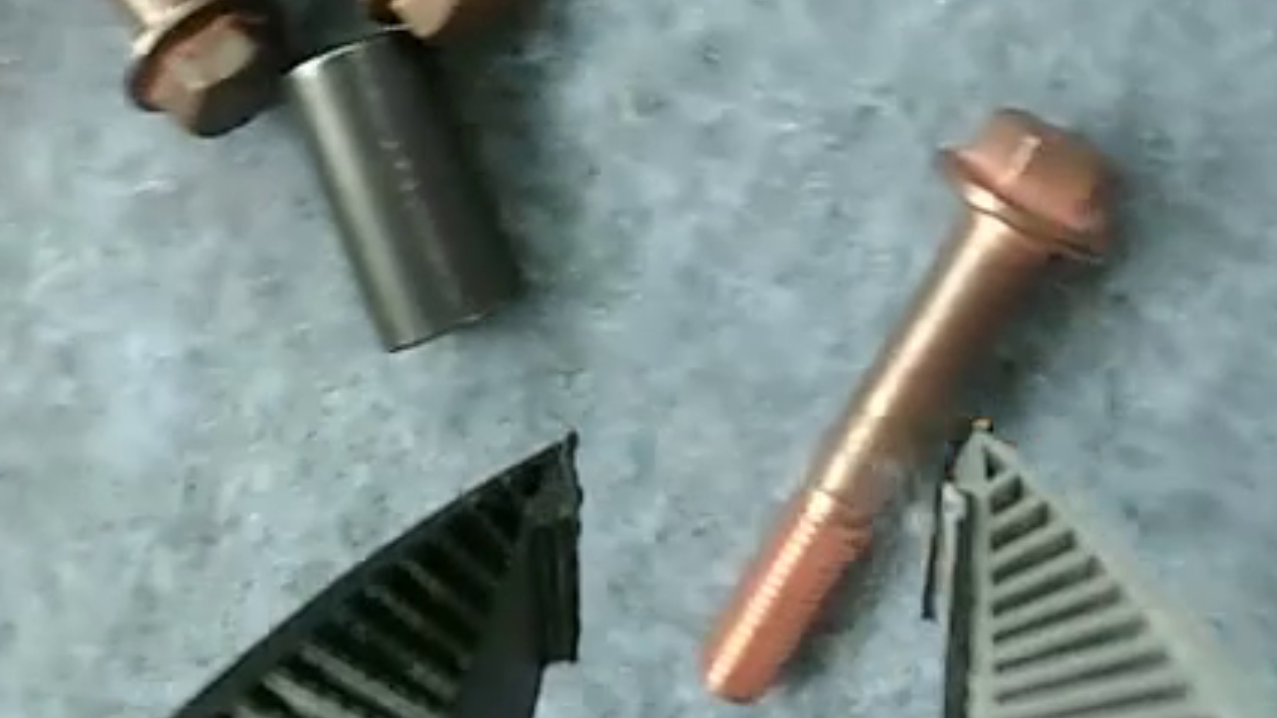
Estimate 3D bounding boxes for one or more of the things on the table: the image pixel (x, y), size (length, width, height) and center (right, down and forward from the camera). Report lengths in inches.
- copper flange bolt: [1033, 191]; [2.9, 0.6, 0.6]; [1.0, 0.3, 5.9] in

